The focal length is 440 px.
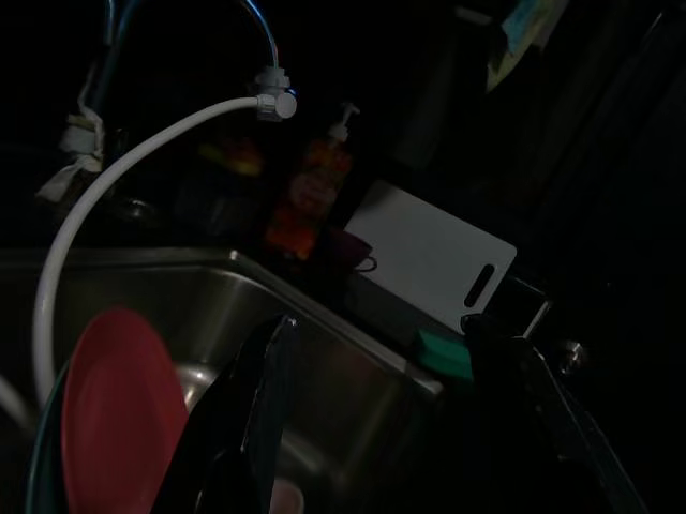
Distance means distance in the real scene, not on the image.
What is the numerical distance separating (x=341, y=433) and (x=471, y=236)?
42.8 cm

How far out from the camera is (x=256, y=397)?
0.247 ft

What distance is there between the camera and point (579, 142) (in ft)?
2.696

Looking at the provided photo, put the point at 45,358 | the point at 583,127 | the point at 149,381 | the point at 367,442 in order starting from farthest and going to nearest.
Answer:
the point at 583,127, the point at 367,442, the point at 149,381, the point at 45,358

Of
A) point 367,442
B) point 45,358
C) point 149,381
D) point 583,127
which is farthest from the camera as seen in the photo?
point 583,127

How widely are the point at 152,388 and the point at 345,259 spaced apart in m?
0.466

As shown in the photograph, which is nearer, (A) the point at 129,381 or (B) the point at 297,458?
(A) the point at 129,381

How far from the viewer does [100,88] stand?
42.4 cm

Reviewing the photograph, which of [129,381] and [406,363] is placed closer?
[129,381]

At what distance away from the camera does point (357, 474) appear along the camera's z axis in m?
0.590

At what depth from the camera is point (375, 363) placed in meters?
0.605

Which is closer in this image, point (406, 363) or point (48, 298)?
point (48, 298)

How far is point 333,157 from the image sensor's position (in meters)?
0.718

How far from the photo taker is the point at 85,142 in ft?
1.401

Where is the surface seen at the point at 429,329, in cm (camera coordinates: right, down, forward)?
(14.2, 12.8, 75.3)

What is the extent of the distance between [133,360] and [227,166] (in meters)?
0.352

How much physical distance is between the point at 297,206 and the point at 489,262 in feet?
1.198

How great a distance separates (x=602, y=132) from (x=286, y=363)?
2.963 ft

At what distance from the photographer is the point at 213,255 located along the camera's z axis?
63.9cm

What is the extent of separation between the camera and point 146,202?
60.6 cm

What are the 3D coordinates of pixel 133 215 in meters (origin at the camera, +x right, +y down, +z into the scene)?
(-0.270, -0.050, 0.550)

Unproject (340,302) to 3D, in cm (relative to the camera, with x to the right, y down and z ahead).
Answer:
(-1.0, 7.6, 69.6)

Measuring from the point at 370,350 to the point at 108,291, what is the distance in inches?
13.29
